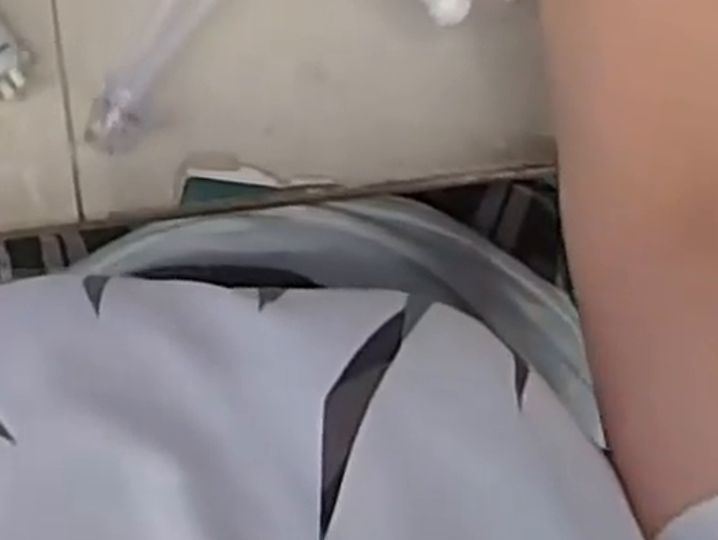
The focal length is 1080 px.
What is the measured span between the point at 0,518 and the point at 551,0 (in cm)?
21.4

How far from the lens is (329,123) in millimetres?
373

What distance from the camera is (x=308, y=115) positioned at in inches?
14.59

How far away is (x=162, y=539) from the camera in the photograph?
24.7 cm

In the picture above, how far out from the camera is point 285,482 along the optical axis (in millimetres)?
263

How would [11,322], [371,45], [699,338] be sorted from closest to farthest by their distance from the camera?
[11,322] < [699,338] < [371,45]

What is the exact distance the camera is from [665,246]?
0.33 metres

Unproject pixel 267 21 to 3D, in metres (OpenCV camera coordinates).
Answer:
(-0.031, -0.085, 0.363)

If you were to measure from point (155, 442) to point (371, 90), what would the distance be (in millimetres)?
161

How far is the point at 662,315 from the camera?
0.33 metres

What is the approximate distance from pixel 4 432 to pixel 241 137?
0.474 feet

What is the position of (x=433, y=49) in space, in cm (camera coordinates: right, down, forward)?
(2.5, -7.6, 37.4)

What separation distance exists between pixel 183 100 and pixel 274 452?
0.14m

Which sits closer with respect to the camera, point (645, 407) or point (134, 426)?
point (134, 426)

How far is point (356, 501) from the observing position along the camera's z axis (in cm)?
26.1

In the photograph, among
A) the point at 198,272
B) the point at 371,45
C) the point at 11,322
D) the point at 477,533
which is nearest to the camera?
the point at 477,533

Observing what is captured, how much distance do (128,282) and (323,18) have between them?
0.399 feet

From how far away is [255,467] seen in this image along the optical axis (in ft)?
0.87

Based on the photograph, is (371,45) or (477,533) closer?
(477,533)

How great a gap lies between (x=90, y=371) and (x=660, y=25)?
185 mm

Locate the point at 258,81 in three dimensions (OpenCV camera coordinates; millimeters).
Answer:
(-34, -64, 365)

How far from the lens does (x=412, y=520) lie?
10.20 inches

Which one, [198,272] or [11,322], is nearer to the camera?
[11,322]
